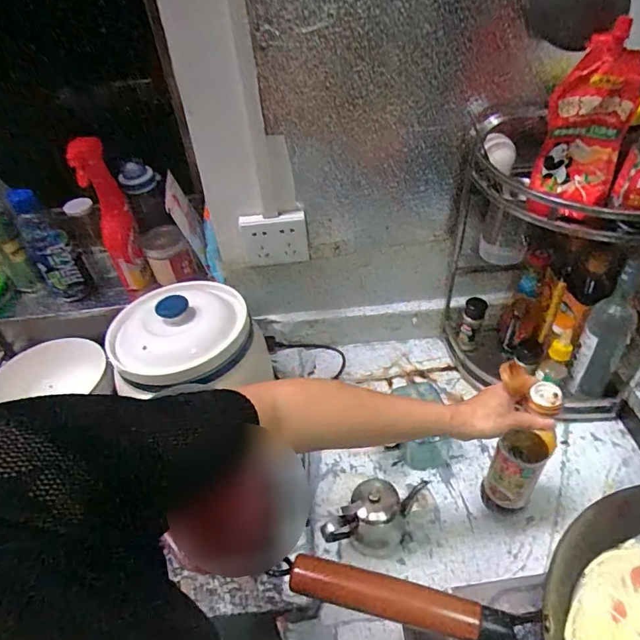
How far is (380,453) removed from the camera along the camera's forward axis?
2.501 ft

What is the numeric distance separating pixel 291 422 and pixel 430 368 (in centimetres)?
51.8

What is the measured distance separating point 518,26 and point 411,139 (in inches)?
7.67

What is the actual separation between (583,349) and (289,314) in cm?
51.0

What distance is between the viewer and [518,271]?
2.749 ft

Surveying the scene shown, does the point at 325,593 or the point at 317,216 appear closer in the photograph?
the point at 325,593

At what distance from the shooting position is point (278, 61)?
63.2cm

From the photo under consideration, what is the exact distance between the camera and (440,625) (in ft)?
1.154

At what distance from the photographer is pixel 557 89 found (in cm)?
53.1

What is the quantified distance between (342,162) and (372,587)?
1.922 ft

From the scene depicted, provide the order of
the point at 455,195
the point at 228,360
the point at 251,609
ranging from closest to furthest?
the point at 251,609 → the point at 228,360 → the point at 455,195

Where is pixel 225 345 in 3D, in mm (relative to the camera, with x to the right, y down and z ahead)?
(-137, 38, 691)

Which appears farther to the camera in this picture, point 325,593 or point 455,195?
point 455,195

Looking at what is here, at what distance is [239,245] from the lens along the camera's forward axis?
30.91 inches

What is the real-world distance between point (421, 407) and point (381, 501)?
195 millimetres

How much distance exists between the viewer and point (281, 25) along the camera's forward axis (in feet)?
1.979

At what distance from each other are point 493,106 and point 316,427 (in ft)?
1.791

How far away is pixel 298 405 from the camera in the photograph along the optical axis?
1.410 ft

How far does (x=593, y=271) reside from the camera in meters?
0.732

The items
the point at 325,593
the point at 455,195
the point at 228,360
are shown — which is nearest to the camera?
the point at 325,593

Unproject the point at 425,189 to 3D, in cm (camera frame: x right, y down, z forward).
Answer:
(17.5, -21.3, 76.5)

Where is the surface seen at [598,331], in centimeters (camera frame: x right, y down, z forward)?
(42.4, 1.8, 69.4)

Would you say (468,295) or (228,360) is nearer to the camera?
(228,360)
